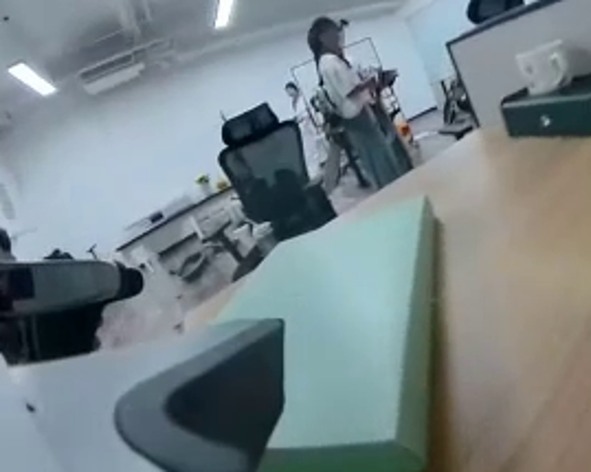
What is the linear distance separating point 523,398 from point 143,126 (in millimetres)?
5652

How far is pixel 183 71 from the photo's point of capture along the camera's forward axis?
5.12m

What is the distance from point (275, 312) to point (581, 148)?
0.45 meters

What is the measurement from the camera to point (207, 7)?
4477 millimetres

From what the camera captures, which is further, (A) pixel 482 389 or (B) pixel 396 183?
(B) pixel 396 183

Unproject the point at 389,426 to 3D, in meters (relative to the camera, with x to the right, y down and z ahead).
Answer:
(0.039, 0.096, 0.158)

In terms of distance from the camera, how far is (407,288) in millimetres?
252

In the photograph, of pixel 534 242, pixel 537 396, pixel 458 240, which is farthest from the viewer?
pixel 458 240

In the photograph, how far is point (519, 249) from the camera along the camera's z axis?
0.847 feet

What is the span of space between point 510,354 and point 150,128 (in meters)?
5.61

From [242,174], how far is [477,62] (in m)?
1.52

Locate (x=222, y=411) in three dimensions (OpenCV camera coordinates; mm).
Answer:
(-17, 36, 72)

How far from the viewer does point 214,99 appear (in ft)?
17.33

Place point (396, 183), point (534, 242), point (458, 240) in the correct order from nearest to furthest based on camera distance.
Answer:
point (534, 242) → point (458, 240) → point (396, 183)

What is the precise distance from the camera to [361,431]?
0.544 ft

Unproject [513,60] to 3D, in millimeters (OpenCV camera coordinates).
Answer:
(442, -376, 533)

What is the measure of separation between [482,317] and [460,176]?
33.5 cm

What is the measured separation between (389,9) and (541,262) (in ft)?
21.23

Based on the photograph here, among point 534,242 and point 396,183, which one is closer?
point 534,242

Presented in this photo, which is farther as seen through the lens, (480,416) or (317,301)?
(317,301)

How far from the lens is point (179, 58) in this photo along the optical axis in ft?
16.36

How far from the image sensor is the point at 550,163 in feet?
1.15

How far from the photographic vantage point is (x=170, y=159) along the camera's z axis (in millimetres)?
5127
